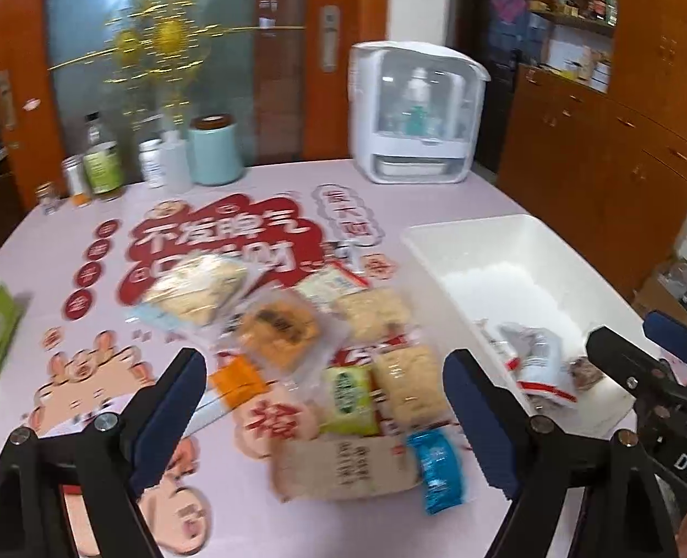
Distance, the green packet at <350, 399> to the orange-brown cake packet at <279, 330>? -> roughly 9.8 cm
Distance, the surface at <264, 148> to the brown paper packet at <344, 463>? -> roughly 73.3 cm
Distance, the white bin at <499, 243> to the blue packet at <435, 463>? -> roughly 34.6 cm
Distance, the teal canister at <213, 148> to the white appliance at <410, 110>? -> roughly 40.8 cm
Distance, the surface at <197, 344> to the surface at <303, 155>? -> roughly 59.2 cm
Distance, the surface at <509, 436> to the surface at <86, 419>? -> roughly 37.5 cm
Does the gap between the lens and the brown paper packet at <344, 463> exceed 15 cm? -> yes
